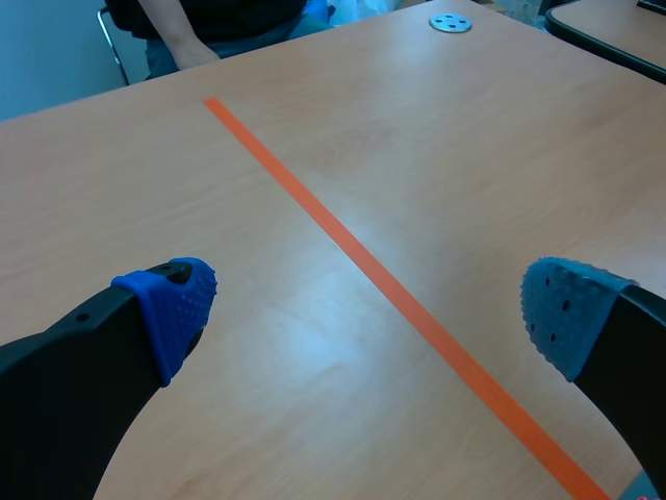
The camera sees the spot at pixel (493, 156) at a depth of 0.496 m.
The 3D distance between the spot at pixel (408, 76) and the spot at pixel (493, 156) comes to 0.206 m.
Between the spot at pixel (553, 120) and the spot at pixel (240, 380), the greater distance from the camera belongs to the spot at pixel (553, 120).
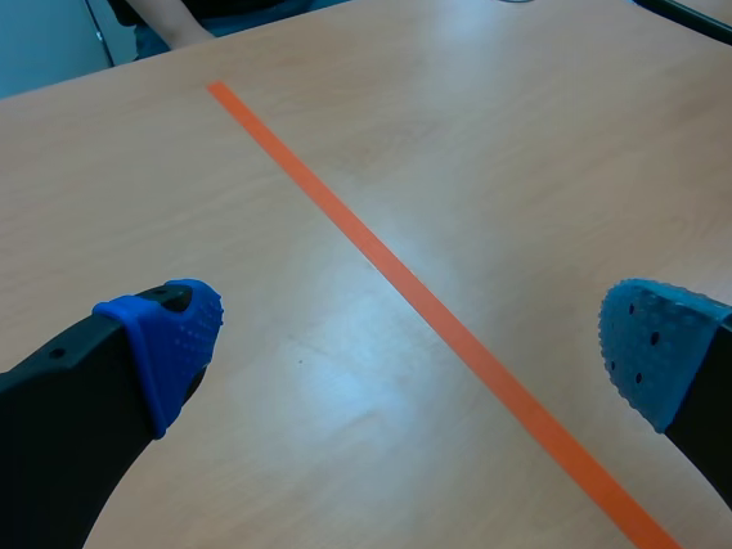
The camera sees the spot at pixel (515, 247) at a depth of 0.413 m.
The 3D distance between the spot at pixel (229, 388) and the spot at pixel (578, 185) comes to 0.353 m.
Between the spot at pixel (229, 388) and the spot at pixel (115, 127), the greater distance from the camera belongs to the spot at pixel (115, 127).
